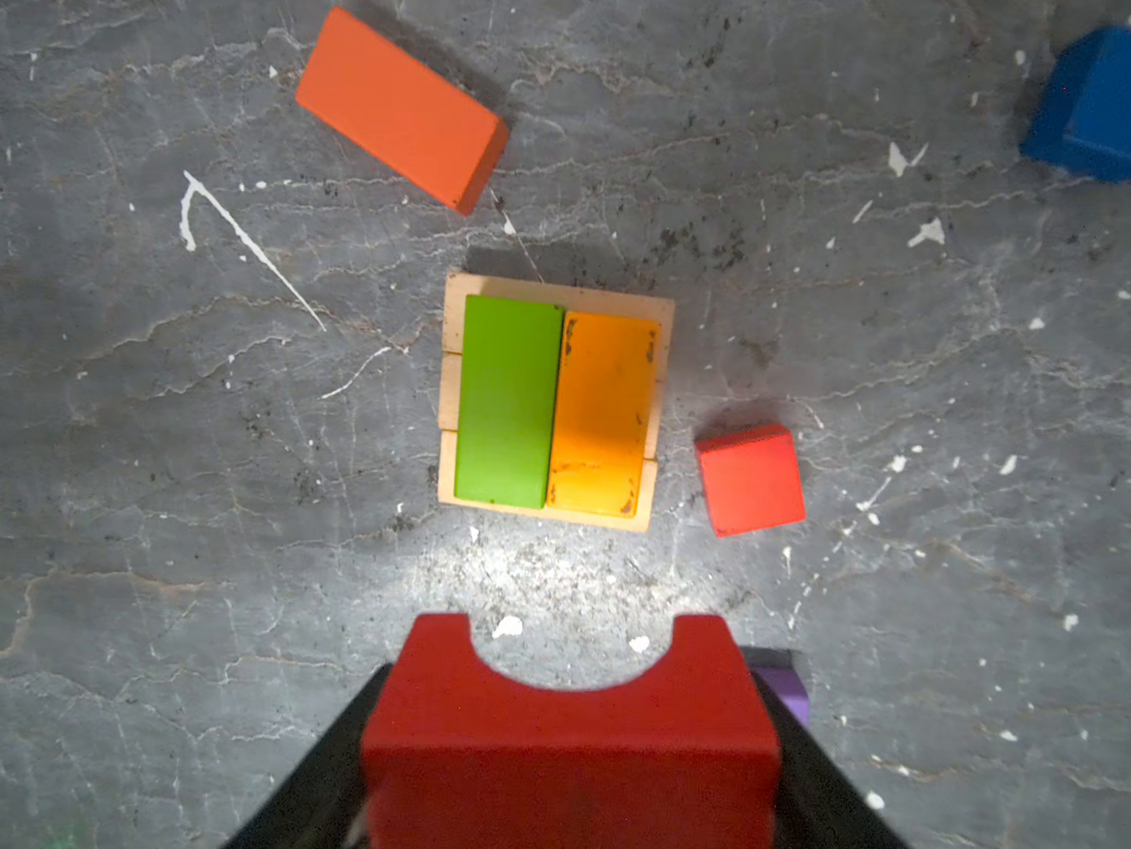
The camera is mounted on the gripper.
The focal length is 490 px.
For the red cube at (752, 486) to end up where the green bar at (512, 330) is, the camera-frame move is 7.8 cm left, 4.6 cm up and 1.7 cm back.
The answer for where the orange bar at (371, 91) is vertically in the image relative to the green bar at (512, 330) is up.
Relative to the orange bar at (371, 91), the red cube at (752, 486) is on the right in the image.
